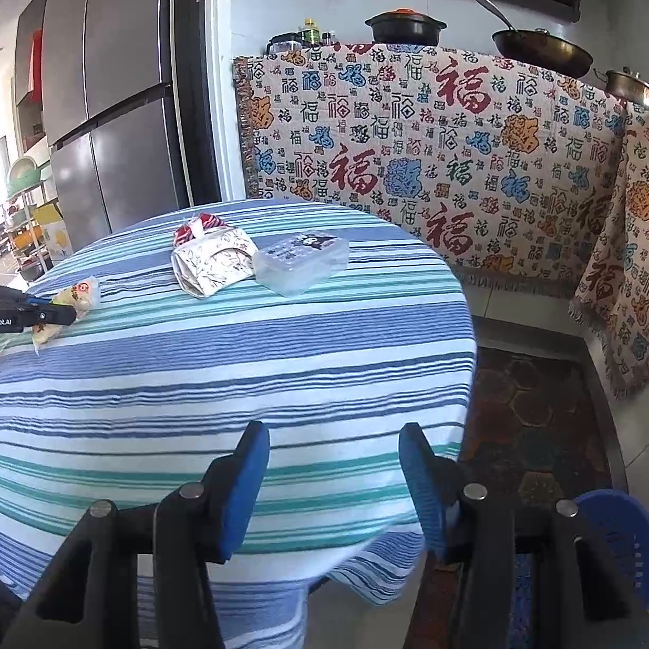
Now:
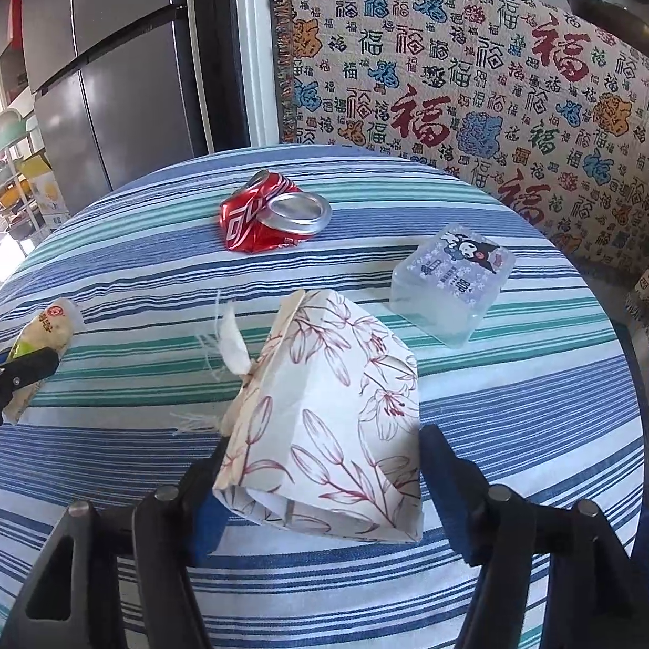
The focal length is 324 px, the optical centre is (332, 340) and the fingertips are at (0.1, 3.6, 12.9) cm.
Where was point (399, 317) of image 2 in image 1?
[261, 285]
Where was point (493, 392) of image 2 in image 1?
[307, 316]
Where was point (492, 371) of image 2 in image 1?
[311, 306]
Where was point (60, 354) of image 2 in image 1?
[77, 315]
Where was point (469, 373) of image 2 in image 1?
[291, 307]
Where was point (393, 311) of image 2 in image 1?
[259, 283]
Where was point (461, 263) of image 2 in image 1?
[298, 247]
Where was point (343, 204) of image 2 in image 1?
[260, 233]
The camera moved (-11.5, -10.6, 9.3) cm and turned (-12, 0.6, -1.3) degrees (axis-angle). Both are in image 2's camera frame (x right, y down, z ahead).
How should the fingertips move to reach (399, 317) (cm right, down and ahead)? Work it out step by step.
Same point in image 1: (261, 285)
Lens distortion: small
Without the rotation = (261, 285) rotated by (12, -0.6, 1.3) degrees = (255, 209)
Shift in x = 255 - 399 = -144 px
Pixels from centre = 255 - 332 = -77 px
Depth = (focal length * move right - pixels from centre * move ahead) / shift = (324 * (-11.5) - (-77) * 9.3) / (-144) = (-3726 - (-716.1)) / (-144) = -3009.9 / (-144) = 20.9 cm
Right of the camera = (x - centre x) * depth / focal length = (399 - 332) * 20.9 / 324 = 4.3 cm
Down from the camera = (y - centre y) * depth / focal length = (317 - 340) * 20.9 / 324 = -1.5 cm
Offset = (right, down, depth) - fingertips = (4.3, -1.5, 20.9) - (0.1, 3.6, 12.9) = (4.2, -5.1, 8.0) cm
If I closed now, would that point be between the fingertips? no
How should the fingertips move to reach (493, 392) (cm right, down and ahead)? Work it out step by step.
Same point in image 1: (307, 316)
Lens distortion: too large to triangulate
Depth by eye ≈ 16.7 cm
Right of the camera ≈ 9.2 cm
Down from the camera ≈ 3.0 cm
Offset = (right, down, depth) - fingertips = (9.2, 3.0, 16.7) - (0.1, 3.6, 12.9) = (9.1, -0.6, 3.8) cm
If I closed now, would that point be between the fingertips? no
